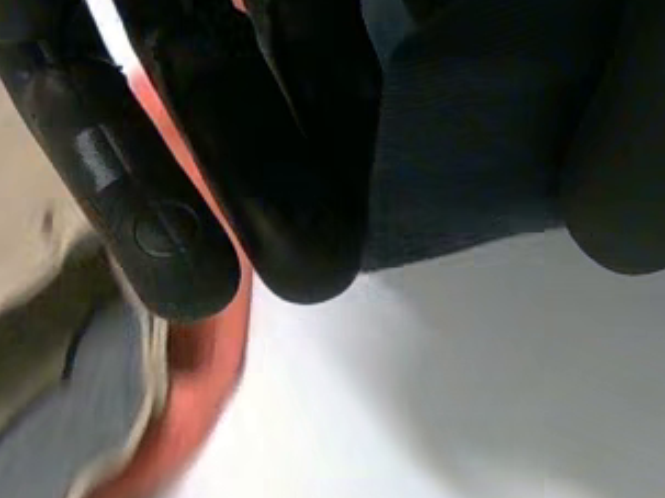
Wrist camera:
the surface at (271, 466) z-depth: 24 cm.
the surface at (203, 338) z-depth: 27 cm.
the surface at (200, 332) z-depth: 28 cm.
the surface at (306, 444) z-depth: 23 cm.
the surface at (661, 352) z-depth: 17 cm.
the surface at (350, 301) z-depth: 24 cm.
